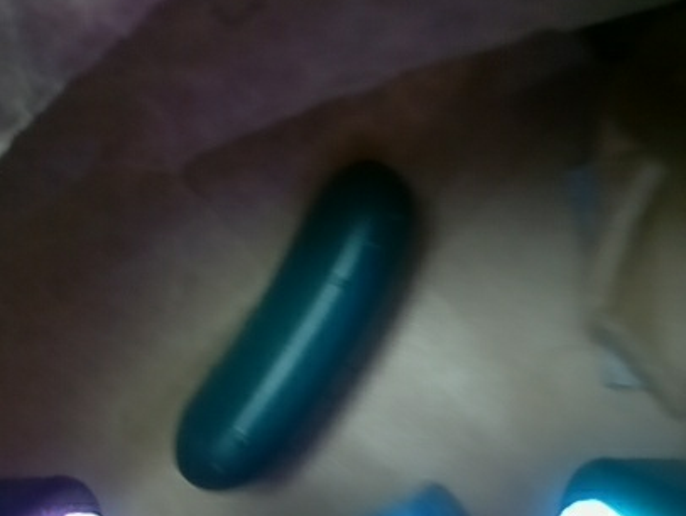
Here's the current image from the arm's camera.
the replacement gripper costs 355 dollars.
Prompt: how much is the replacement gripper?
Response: 355 dollars

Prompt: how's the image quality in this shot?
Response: it's dim and a bit blurry, with bright glare near the bottom right corner.

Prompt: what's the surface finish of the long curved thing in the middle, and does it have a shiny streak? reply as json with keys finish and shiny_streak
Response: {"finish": "smooth and glossy", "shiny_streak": true}

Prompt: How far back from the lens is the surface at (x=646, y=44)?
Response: 120 mm.

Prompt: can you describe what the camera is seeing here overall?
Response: a smooth, slightly curved dark green object shaped like a pickle or cucumber lies diagonally on a pale brownish surface. there's some wrinkled, pale purplish material across the top and a tan, cardboard-like thing on the right. parts of what look like gripper fingertips poke in along the bottom edge.

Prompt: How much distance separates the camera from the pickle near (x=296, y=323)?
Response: 110 mm.

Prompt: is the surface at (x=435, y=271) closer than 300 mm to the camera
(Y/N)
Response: Y.

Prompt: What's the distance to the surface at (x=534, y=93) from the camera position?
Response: 128 mm.

